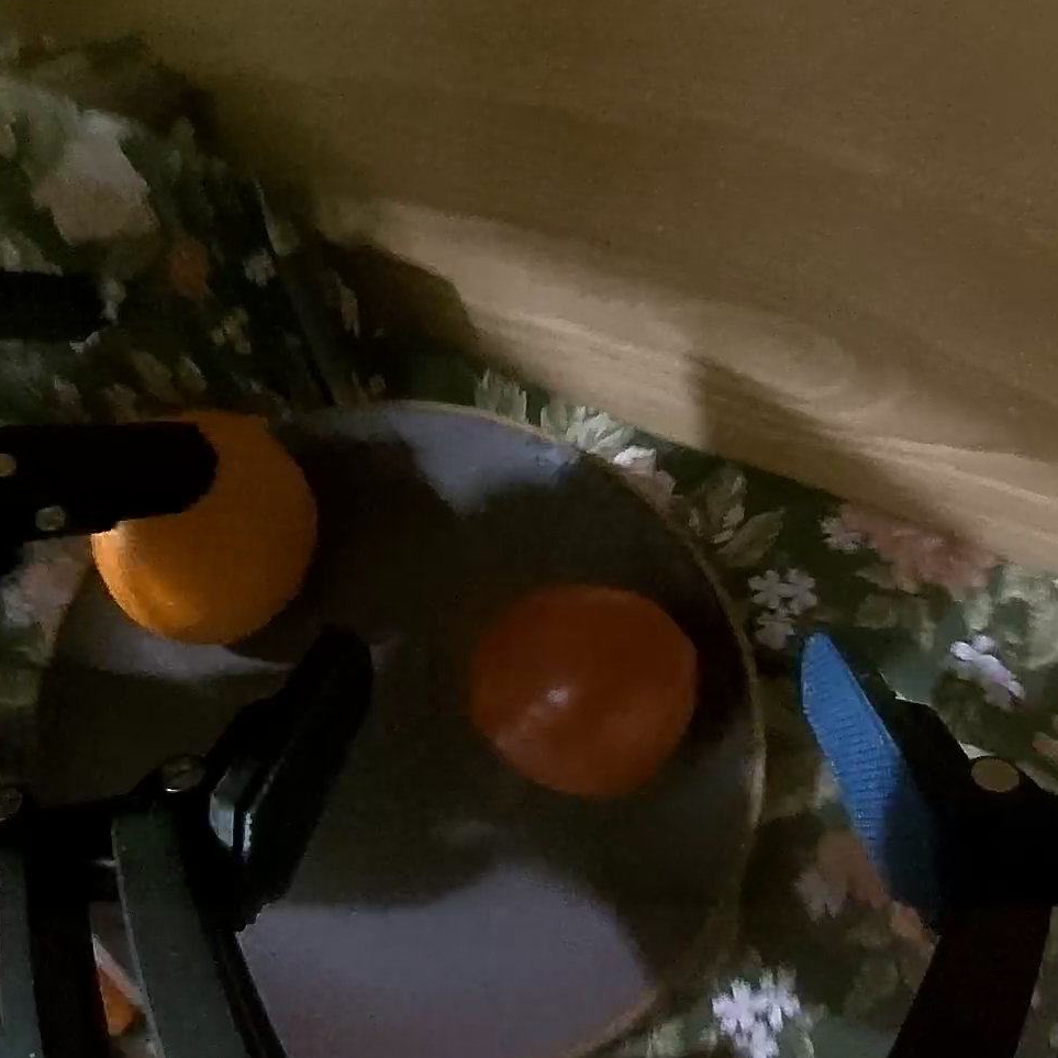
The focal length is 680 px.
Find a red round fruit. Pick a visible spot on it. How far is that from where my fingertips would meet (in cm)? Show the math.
Where the fingertips would meet: pixel (590, 654), depth: about 12.9 cm
Red round fruit: pixel (582, 690), depth: about 13.5 cm
Ahead = object depth - fingertip depth = 13.5 - 12.9 = 0.6 cm
Right of the fingertips: about -0.2 cm
Down from the fingertips: about 0.9 cm
Distance = sqrt(ahead^2 + right^2 + down^2) = sqrt(0.6^2 + (-0.2)^2 + 0.9^2) = 1.1 cm
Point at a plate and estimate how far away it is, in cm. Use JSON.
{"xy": [440, 948], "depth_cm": 12.8}
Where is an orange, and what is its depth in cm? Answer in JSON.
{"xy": [209, 531], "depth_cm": 14.5}
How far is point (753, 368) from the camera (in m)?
0.22
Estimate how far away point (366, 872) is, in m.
0.14
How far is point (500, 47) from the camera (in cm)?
17.0
